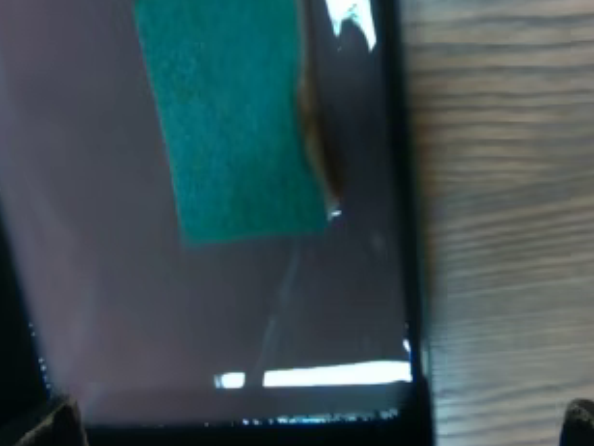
[INFO] farthest of the spot at [294, 167] and the spot at [153, 138]: The spot at [153, 138].
[INFO] further back: the spot at [583, 95] or the spot at [35, 221]: The spot at [35, 221].
[INFO] camera-to-spot at [510, 398] distance: 27.2 centimetres.
[INFO] depth at the spot at [444, 435]: 28.3 centimetres.
[INFO] the spot at [388, 168] distance from lens: 24.4 centimetres.
[INFO] Euclidean distance the spot at [35, 221] to the spot at [444, 435]: 20.3 centimetres.
[INFO] direct distance the spot at [583, 95]–the spot at [388, 168]: 7.7 centimetres.
